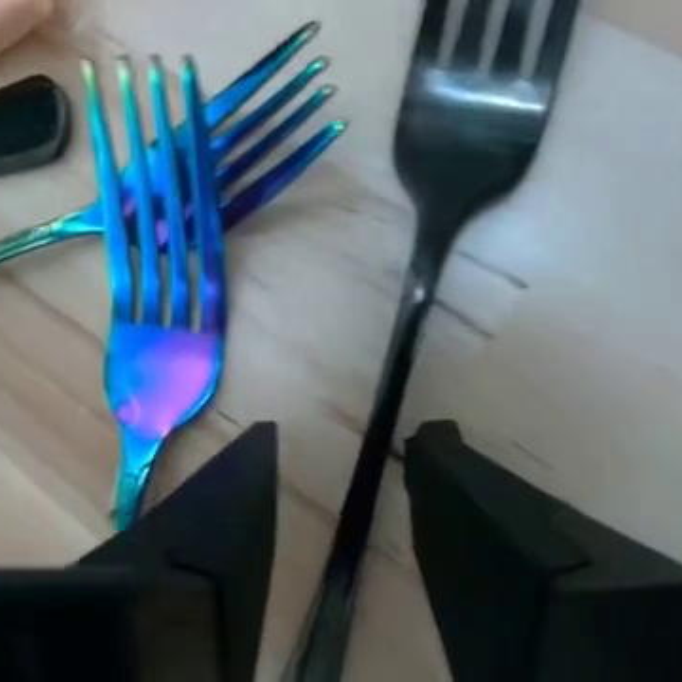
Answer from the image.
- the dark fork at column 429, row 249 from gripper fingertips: 3.8 cm
